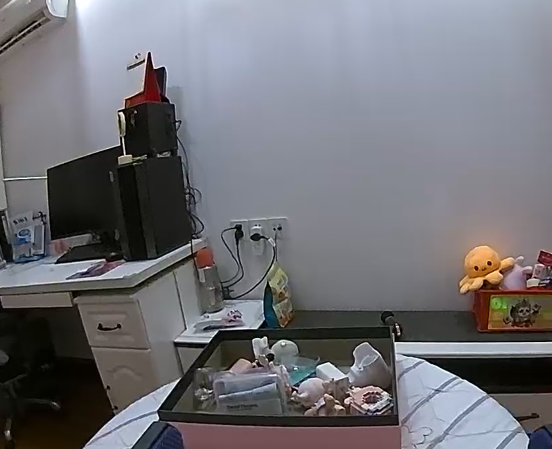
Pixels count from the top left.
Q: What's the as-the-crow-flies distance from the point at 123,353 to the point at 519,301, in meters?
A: ~1.42 m
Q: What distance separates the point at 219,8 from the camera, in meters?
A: ~1.63 m
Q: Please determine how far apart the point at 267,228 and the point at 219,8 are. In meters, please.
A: ~1.01 m
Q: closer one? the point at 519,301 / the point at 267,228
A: the point at 519,301
